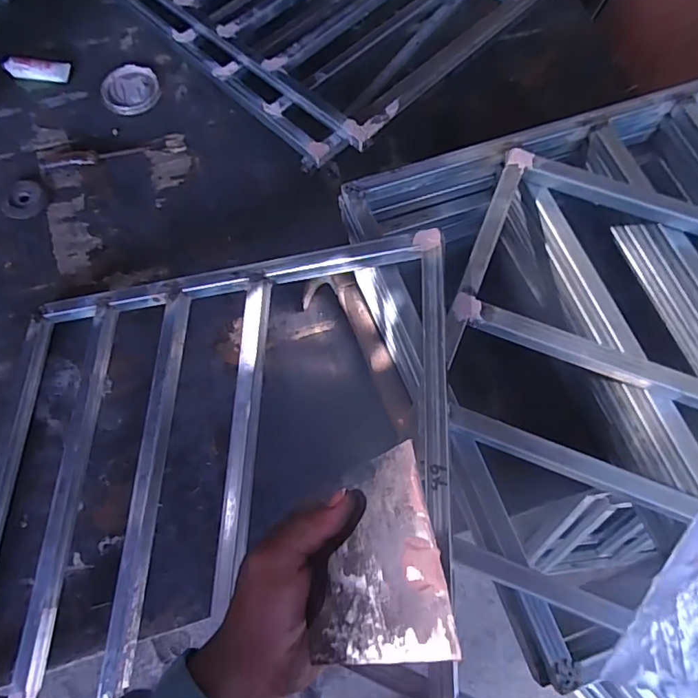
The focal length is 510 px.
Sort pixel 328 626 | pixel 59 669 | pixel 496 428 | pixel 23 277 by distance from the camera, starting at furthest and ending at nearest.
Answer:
1. pixel 23 277
2. pixel 59 669
3. pixel 496 428
4. pixel 328 626

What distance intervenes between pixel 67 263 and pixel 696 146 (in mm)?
832

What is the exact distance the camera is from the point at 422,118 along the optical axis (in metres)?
0.86

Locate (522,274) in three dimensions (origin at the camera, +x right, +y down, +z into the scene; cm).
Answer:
(22.3, -9.1, 67.3)

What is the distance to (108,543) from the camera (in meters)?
0.59

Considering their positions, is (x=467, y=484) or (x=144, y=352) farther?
(x=144, y=352)

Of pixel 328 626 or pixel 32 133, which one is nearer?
pixel 328 626

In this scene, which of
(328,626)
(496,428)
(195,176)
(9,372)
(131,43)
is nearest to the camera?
(328,626)

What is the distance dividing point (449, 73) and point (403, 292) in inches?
18.52

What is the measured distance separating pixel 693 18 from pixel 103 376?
121.8 centimetres

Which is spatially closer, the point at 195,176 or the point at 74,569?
the point at 74,569

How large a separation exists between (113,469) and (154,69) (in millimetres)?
662

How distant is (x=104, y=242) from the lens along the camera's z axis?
76.1 centimetres

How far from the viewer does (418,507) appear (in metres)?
0.29

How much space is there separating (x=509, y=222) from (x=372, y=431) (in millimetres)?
314

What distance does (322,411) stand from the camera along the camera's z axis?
25.81 inches

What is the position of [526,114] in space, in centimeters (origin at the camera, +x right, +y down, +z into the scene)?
(29.7, -38.5, 90.5)

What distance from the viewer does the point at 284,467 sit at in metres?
0.62

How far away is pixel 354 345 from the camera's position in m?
0.70

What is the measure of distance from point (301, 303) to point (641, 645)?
56.5 cm

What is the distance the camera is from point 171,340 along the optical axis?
59.4cm

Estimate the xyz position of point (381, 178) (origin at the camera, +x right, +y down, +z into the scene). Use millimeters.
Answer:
(36, -190, 608)

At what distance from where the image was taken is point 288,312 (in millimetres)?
713
